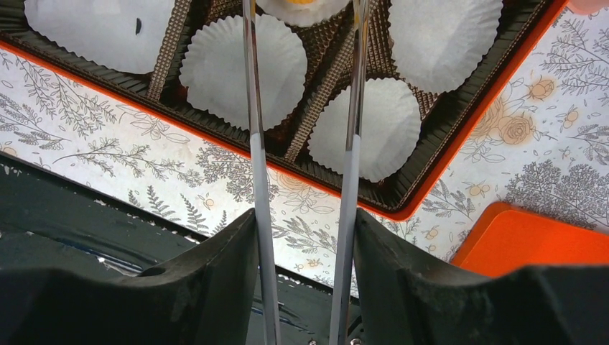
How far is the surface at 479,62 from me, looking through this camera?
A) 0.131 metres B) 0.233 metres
B
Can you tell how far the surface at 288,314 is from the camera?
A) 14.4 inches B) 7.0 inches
A
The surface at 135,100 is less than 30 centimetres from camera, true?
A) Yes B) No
A
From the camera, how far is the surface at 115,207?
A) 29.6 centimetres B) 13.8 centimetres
A
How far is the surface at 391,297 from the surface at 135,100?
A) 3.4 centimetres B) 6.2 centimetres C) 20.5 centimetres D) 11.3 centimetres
C
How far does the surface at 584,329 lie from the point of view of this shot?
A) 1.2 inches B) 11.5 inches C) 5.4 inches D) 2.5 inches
A
